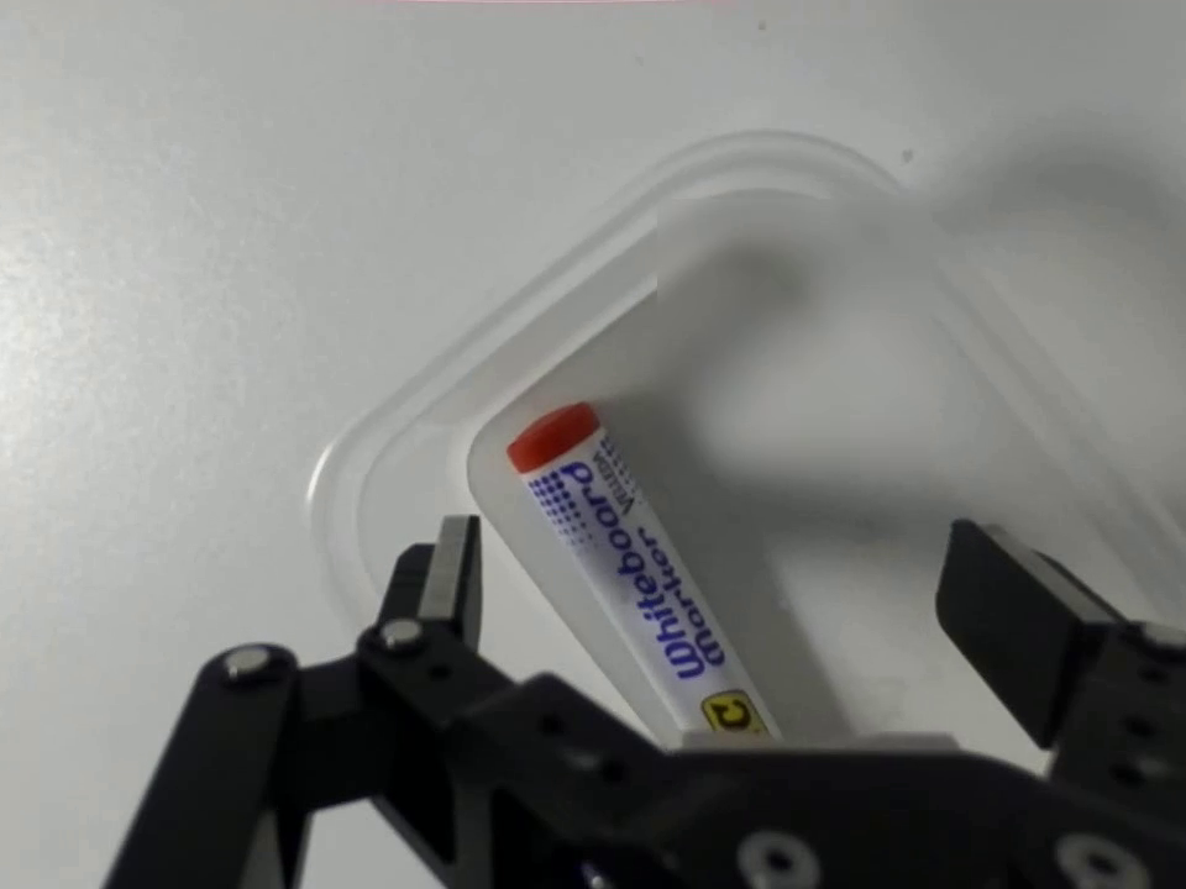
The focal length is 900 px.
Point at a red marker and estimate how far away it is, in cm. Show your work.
Location: (622, 561)
Edge pixels: (607, 607), (683, 563)
Size in the image = √((683 - 607)² + (607 - 563)²) = 88 px
Physical size ≈ 1.7 cm
Depth = focal length × physical size / size in the image = 900 × 1.7 / 88 = 17.4 cm
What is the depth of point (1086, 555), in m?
0.186
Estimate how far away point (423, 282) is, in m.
0.190
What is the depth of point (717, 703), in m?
0.182
